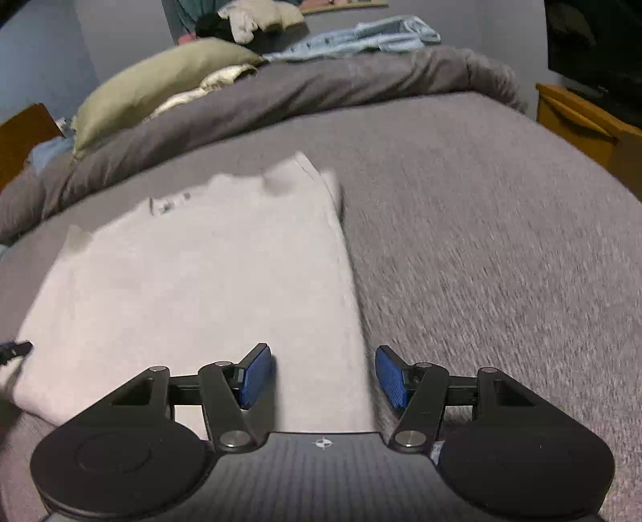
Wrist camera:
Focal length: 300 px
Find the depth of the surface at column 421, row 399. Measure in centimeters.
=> 7.4 cm
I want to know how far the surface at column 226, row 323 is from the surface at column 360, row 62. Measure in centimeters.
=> 66.4 cm
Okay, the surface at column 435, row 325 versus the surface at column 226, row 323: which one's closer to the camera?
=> The surface at column 435, row 325
